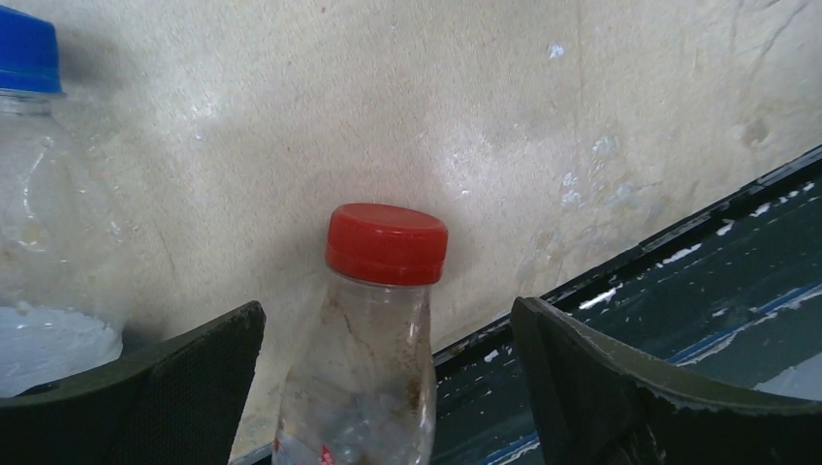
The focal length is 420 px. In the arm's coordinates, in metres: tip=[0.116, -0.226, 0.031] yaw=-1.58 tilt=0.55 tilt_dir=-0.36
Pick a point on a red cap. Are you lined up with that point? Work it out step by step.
Red cap: pixel (386, 244)
Going straight down, the gripper lands at: (395, 303)
Error right in the picture ≈ -0.004 m
Error up in the picture ≈ 0.024 m
Picture right, in the arm's axes = (cos(yaw), sin(yaw)) = (cos(-1.58), sin(-1.58)) = (-0.009, -1.000)
Picture up, in the arm's axes = (-sin(yaw), cos(yaw)) = (1.000, -0.009)
Move = error right × picture right + error up × picture up = -0.004 × (-0.009, -1.000) + 0.024 × (1.000, -0.009) = (0.024, 0.004) m
New position = tip + move = (0.116, -0.226) + (0.024, 0.004) = (0.140, -0.222) m
Distance to move = √(0.024² + 0.004²) = 0.024 m
Lined up (within 0.02 m)? 0.024 ≥ 0.02, so no
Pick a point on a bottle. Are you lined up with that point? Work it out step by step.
Bottle: pixel (358, 407)
Going straight down, the gripper lands at: (395, 303)
Error right in the picture ≈ -0.016 m
Error up in the picture ≈ -0.030 m
Picture right, in the arm's axes = (cos(yaw), sin(yaw)) = (cos(-1.58), sin(-1.58)) = (-0.009, -1.000)
Picture up, in the arm's axes = (-sin(yaw), cos(yaw)) = (1.000, -0.009)
Move = error right × picture right + error up × picture up = -0.016 × (-0.009, -1.000) + (-0.030) × (1.000, -0.009) = (-0.030, 0.016) m
New position = tip + move = (0.116, -0.226) + (-0.030, 0.016) = (0.086, -0.210) m
Distance to move = √((-0.030)² + 0.016²) = 0.034 m
Lined up (within 0.02 m)? 0.034 ≥ 0.02, so no
